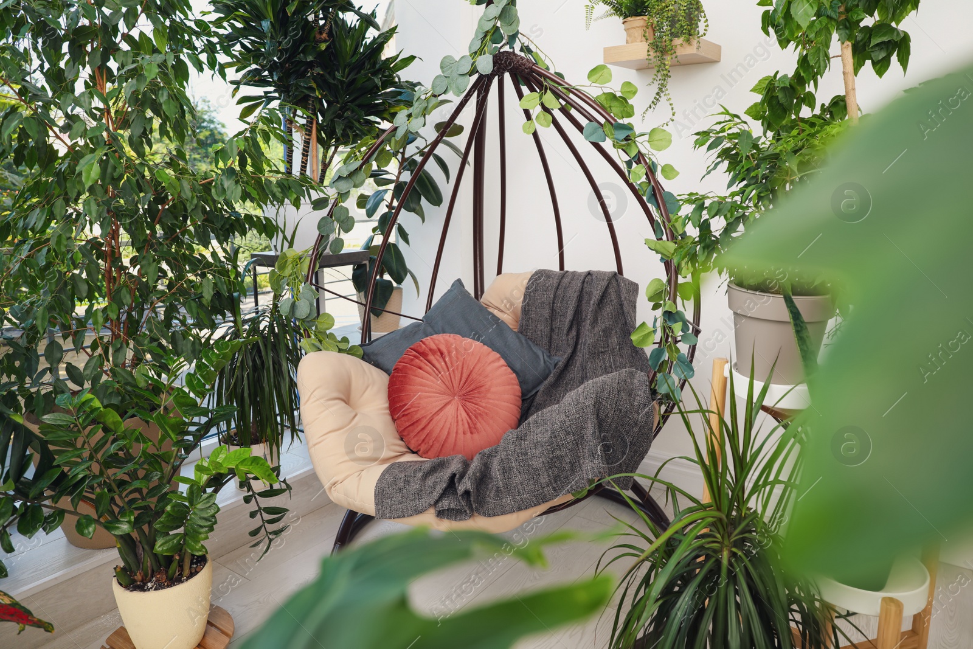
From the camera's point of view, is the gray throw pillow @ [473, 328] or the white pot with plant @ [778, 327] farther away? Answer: The gray throw pillow is farther.
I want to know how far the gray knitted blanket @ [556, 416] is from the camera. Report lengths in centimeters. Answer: 192.9 centimeters from the camera.
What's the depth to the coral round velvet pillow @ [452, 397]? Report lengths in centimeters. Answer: It's about 222.6 centimeters away.
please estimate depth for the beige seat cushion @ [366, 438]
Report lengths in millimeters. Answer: Estimated at 2025 millimeters.
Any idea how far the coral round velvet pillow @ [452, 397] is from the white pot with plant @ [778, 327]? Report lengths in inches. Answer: ~35.3 inches
